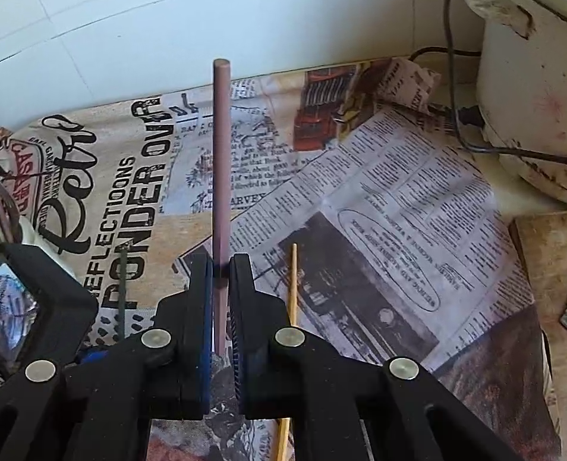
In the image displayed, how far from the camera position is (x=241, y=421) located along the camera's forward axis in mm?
261

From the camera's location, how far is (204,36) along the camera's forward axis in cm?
37.7

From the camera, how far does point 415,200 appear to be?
35.3cm

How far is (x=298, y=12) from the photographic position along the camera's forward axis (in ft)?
1.19

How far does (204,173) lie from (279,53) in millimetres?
172

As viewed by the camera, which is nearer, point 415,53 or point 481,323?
point 481,323

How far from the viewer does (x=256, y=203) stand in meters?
0.38

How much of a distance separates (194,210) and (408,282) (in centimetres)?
22.7

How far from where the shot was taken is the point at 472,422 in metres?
0.06

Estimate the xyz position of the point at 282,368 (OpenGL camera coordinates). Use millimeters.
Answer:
(1, -31, -79)

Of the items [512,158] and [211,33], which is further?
[211,33]

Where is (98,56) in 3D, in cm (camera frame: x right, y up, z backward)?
(-22.6, 21.5, -37.8)

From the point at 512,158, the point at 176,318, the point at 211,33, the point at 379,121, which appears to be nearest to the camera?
the point at 176,318

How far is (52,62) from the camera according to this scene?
14.60 inches

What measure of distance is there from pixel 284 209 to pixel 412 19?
0.28 meters

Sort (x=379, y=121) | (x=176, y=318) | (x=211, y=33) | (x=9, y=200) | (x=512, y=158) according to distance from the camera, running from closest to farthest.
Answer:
1. (x=176, y=318)
2. (x=9, y=200)
3. (x=512, y=158)
4. (x=211, y=33)
5. (x=379, y=121)

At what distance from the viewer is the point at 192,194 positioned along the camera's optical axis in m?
0.39

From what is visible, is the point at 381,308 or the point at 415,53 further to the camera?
the point at 415,53

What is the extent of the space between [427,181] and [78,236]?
392mm

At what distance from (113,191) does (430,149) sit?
37.7cm

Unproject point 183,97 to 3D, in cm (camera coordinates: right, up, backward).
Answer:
(-11.8, 15.9, -40.8)

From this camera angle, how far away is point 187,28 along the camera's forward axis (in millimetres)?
366

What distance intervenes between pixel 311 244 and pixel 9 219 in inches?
11.23
